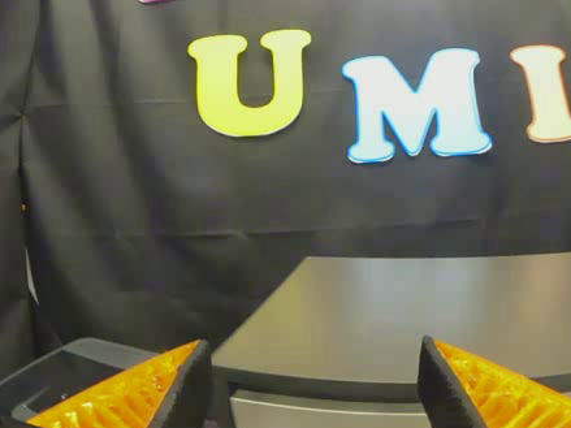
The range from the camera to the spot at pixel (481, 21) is ninety-four centimetres.
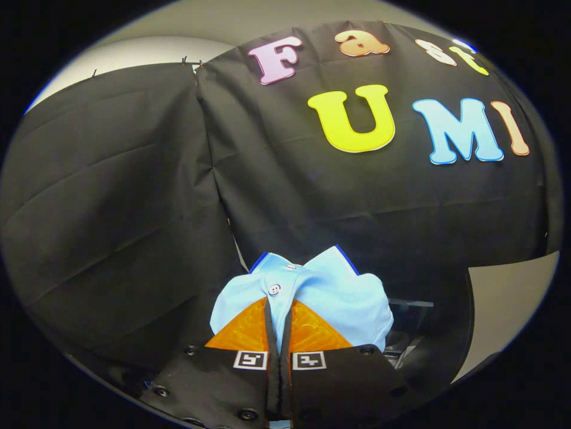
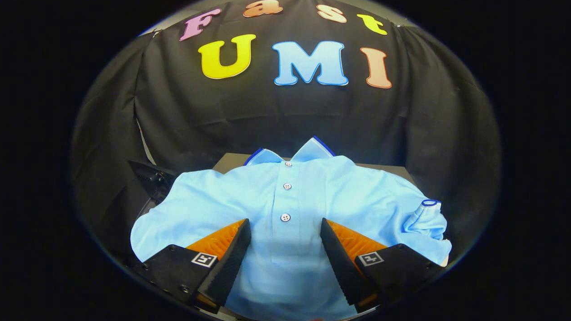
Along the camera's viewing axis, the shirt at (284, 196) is sixteen centimetres out.
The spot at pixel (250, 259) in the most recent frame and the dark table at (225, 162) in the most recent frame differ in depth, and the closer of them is the spot at pixel (250, 259) in the most recent frame.
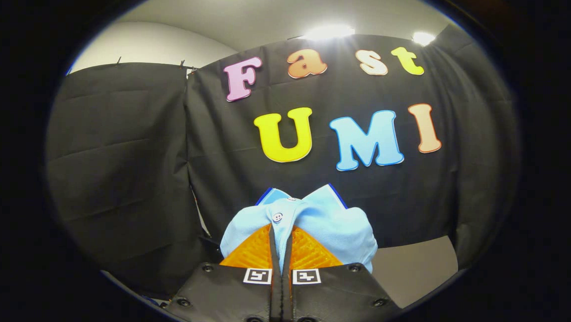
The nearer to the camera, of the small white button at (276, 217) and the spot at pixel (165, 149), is the small white button at (276, 217).
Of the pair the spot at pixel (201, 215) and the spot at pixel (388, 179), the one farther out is the spot at pixel (201, 215).
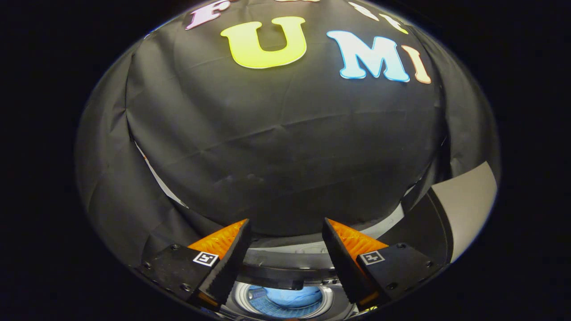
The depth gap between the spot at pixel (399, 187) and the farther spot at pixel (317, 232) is sixteen centimetres.
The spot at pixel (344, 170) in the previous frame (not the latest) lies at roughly eighty-one centimetres from the camera.
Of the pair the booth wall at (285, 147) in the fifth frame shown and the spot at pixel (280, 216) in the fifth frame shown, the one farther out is the spot at pixel (280, 216) in the fifth frame shown.
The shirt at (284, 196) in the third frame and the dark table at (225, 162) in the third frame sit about seventeen centimetres from each other.
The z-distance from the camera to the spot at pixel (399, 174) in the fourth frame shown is seventy-one centimetres.
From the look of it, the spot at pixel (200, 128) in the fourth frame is ninety-one centimetres from the camera.
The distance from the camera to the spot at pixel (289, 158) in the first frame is one hundred seven centimetres.
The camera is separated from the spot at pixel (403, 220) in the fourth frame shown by seventy centimetres.
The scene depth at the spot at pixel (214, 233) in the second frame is seventy-eight centimetres.
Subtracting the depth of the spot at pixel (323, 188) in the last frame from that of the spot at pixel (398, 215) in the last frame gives twenty-four centimetres.
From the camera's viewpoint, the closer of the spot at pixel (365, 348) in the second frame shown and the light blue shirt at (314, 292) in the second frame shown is the spot at pixel (365, 348) in the second frame shown.
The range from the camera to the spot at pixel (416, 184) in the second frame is sixty-three centimetres.
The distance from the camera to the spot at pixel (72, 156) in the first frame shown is one hundred three centimetres.
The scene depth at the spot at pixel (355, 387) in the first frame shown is twenty-four centimetres.
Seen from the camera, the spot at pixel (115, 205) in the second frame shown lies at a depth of forty-nine centimetres.
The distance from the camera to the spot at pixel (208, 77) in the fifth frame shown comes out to thirty-eight centimetres.
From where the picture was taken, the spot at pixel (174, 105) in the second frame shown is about sixty-seven centimetres away.
